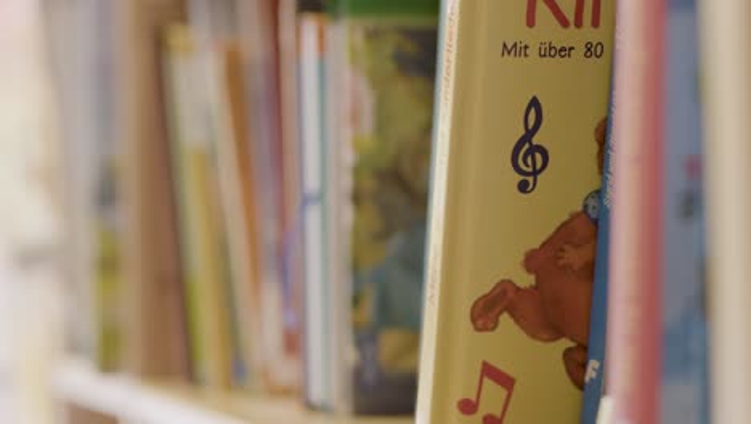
Physically, the book spine at x=315, y=212 is about 0.26 m in length.
Based on the photo, the length of the book at x=199, y=214 is estimated at 0.28 m.
In the comparison between the book spine at x=315, y=212 and the book at x=199, y=214, the closer to the camera is the book spine.
